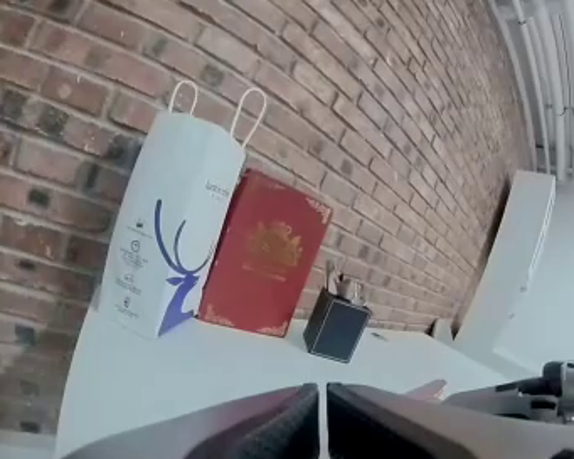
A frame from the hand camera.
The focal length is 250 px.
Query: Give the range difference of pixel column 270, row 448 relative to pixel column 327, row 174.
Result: -51.7 centimetres
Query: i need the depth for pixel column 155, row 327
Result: 29.1 centimetres
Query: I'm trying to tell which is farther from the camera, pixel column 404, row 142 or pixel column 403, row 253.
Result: pixel column 403, row 253
